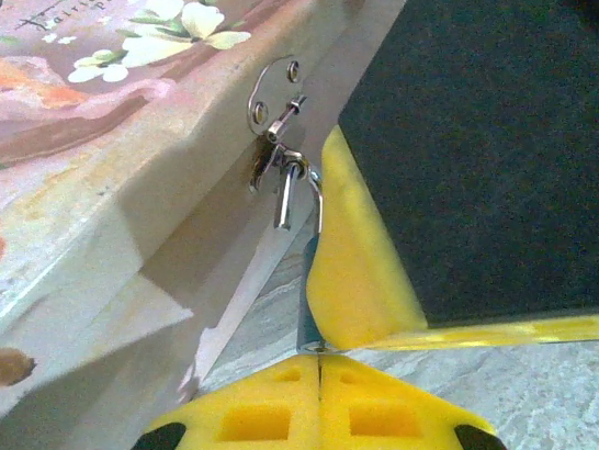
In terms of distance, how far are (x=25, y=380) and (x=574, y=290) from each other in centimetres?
7.0

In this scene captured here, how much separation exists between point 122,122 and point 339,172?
0.041 m

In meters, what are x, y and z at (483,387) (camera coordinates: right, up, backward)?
(0.056, -0.050, -0.129)

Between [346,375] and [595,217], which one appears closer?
[595,217]

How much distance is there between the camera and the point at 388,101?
0.060m

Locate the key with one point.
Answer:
[312, 342]

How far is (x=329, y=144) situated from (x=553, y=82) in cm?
3.4

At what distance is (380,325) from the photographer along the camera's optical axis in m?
0.058

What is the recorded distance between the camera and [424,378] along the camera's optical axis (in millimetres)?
132

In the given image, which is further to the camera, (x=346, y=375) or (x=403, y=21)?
(x=346, y=375)

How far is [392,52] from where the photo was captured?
0.061 meters

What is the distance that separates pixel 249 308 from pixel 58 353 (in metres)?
0.085

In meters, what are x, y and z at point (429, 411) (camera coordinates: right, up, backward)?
(0.020, -0.029, -0.067)

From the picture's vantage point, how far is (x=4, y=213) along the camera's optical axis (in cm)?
6.2

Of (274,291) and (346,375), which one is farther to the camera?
(274,291)

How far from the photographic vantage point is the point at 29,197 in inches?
2.51

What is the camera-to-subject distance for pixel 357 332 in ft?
0.223

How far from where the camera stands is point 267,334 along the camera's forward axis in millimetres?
142
